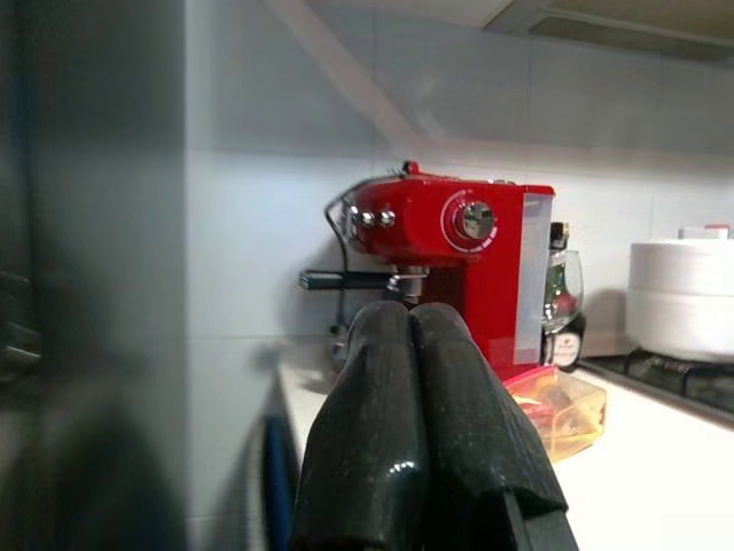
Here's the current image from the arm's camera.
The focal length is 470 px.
[request] What's the depth of the red coffee machine @ (454, 270) in this frame? A rough figure will do.
[reply] Approx. 59 cm.
[request] Which is closest to the camera between the spot at pixel (460, 198) and the spot at pixel (280, 331)?
[reply] The spot at pixel (460, 198).
[request] What's the range from the camera to the wall @ (287, 219)? A rough figure will do.
[reply] Approx. 74 cm.
[request] Which lies at the greater depth: the spot at pixel (264, 323) or the spot at pixel (594, 513)?
[reply] The spot at pixel (264, 323).
[request] Need the closer of the spot at pixel (672, 193) and the spot at pixel (594, 420) to the camera.
[reply] The spot at pixel (594, 420).
[request] Based on this photo, what's the distance between the red coffee machine @ (454, 270) and the spot at pixel (594, 513)? A rough figure will do.
[reply] Approx. 31 cm.
[request] What's the length of the vector from the wall @ (287, 219) to the spot at pixel (460, 198)? A rough figure will do.
[reply] Approx. 31 cm.
